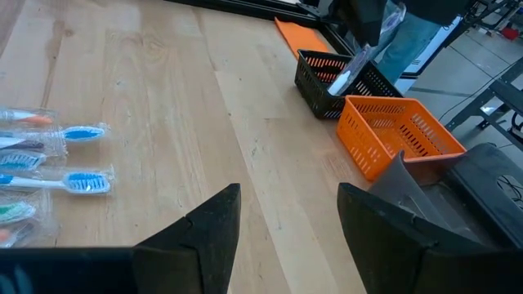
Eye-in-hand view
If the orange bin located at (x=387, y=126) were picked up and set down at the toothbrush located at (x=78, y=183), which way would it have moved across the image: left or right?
left

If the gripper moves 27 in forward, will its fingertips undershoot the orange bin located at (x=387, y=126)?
no

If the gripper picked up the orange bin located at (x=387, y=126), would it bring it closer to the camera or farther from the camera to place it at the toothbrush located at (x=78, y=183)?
closer

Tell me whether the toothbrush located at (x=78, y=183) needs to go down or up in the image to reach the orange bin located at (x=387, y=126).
up

